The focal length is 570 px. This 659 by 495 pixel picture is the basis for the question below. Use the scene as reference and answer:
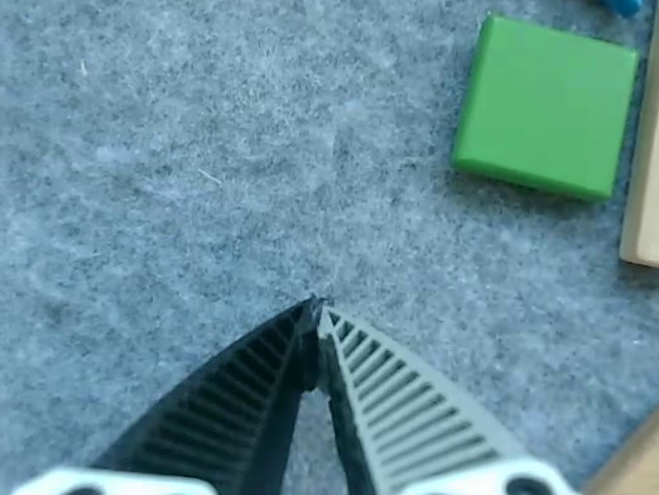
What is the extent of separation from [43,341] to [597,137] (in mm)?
133

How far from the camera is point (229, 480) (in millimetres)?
81

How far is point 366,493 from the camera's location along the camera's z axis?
8.4cm

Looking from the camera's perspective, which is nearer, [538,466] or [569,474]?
[538,466]

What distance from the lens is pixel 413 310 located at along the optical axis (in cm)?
13.2

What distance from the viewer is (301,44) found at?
0.136 m

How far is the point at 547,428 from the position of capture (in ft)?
0.424

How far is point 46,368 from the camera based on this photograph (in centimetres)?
13.5

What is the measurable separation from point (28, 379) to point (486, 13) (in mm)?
137

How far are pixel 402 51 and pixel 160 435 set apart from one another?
9.9 cm

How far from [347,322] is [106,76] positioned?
0.083 metres

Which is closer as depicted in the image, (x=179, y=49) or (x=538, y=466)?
(x=538, y=466)

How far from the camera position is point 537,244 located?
0.131 m

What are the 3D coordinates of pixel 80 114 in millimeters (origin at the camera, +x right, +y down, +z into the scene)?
(-59, -32, 137)

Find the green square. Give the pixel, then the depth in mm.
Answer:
(547, 104), 123 mm

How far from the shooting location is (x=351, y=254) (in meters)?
0.133

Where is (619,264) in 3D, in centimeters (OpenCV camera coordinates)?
(6.7, 0.4, 13.0)
